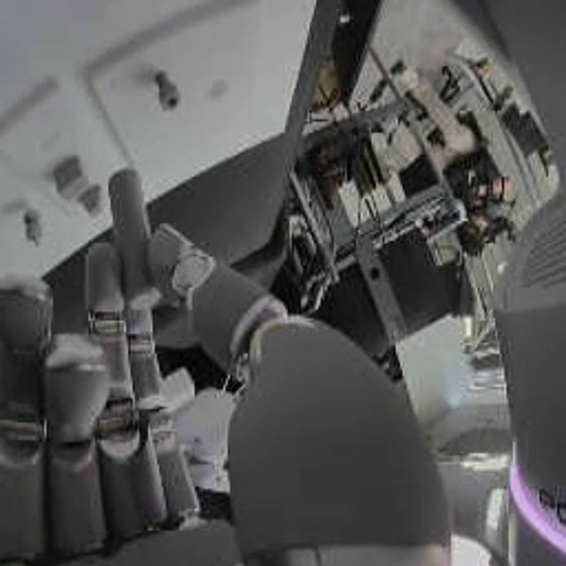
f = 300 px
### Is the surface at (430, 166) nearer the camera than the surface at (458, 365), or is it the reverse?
the surface at (430, 166)

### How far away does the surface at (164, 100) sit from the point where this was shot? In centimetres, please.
16.6 centimetres

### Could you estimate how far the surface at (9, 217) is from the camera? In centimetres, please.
16.9 centimetres

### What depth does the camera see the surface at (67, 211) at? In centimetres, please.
21.7 centimetres

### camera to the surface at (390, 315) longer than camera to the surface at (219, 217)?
yes

